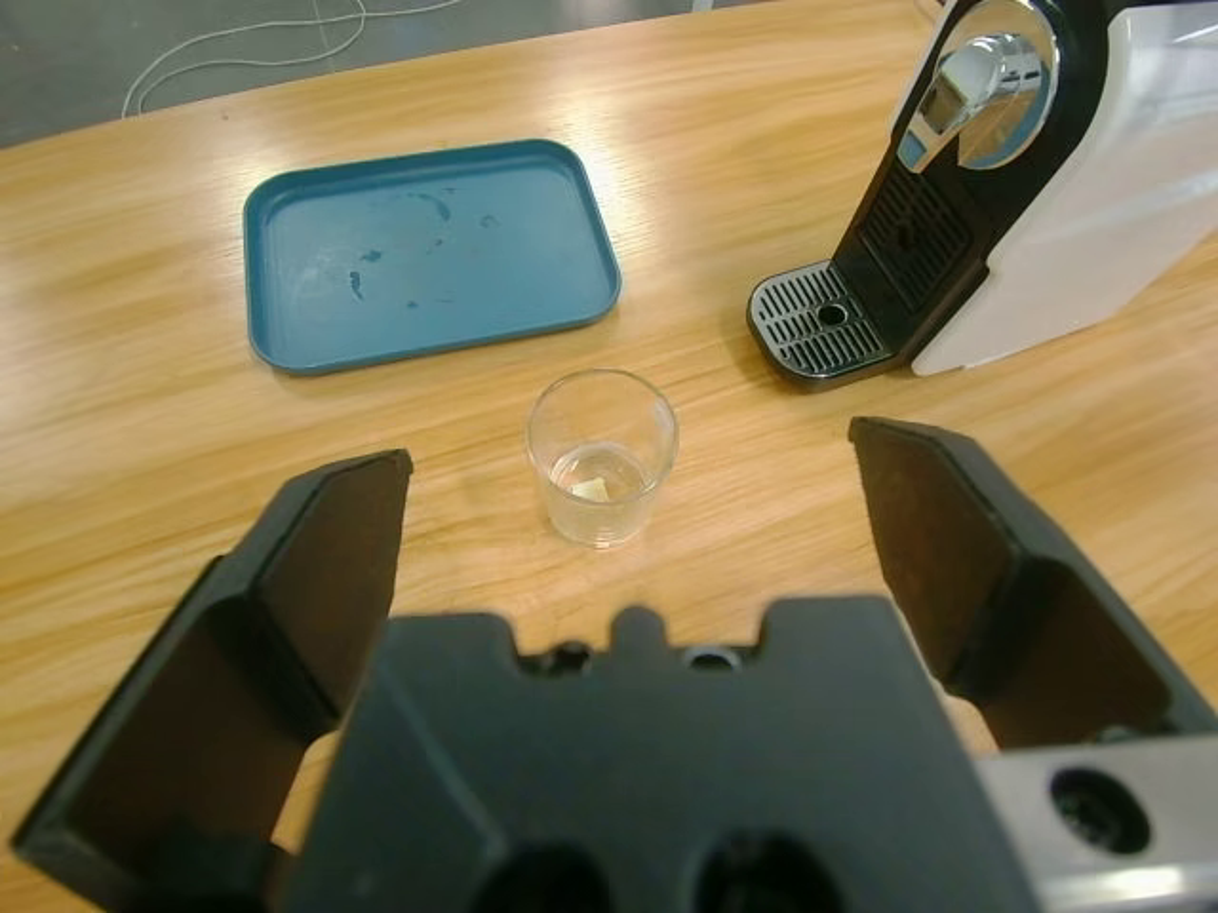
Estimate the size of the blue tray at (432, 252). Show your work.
Physical span: about 24.3 cm
Edges: (247, 281), (603, 227)
Span in pixels = sqrt((603 - 247)^2 + (281 - 227)^2) = 360 px
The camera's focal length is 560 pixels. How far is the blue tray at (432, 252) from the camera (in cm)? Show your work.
Distance = focal length * physical span / span in pixels = 560 * 24.3 / 360 = 37.8 cm
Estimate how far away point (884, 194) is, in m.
0.316
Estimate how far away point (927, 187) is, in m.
0.289
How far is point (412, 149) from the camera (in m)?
0.429
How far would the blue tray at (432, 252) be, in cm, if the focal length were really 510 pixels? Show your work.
Distance = focal length * physical span / span in pixels = 510 * 24.3 / 360 = 34.4 cm
